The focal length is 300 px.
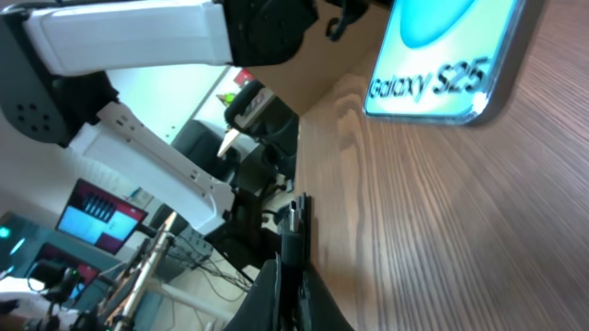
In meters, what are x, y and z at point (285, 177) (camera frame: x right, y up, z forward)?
(-0.045, -0.103, 2.325)

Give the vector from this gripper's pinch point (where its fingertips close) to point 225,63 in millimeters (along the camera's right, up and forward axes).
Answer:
(-58, 124, 167)

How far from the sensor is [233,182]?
235.7cm

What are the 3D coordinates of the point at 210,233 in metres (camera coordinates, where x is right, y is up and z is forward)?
(-0.108, -0.092, 0.396)

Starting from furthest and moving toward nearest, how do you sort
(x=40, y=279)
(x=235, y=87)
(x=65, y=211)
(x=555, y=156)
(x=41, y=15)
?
(x=235, y=87)
(x=65, y=211)
(x=40, y=279)
(x=555, y=156)
(x=41, y=15)

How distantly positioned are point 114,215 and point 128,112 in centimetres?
134.1

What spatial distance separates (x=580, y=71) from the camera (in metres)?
0.298

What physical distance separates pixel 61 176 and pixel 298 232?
11.957 ft

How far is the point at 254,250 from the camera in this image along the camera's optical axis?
1.347 ft

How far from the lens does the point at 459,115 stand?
0.255ft

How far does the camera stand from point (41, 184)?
2968mm

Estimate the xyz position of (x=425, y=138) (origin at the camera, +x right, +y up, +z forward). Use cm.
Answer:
(18.9, 3.7, 42.0)

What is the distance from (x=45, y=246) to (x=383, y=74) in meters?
2.100

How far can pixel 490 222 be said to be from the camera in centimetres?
28.4

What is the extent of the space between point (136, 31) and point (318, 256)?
1.240 ft

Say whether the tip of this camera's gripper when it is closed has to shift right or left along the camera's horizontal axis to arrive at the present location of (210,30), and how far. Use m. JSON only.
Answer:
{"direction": "left", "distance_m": 0.067}

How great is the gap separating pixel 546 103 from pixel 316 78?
0.583 metres

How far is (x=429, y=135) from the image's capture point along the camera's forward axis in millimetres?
418

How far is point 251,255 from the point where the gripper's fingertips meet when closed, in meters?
0.332

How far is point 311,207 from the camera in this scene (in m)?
0.568

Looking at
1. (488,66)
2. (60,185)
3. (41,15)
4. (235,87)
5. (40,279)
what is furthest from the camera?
(60,185)

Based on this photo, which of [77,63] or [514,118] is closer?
[77,63]

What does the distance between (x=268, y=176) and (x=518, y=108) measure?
7.518 ft

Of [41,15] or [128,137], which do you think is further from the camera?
[128,137]

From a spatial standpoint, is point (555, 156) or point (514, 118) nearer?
point (555, 156)

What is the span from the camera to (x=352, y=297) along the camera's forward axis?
0.369 metres

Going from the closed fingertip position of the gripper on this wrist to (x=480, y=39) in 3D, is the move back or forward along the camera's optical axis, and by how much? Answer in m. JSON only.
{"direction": "back", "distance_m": 0.018}
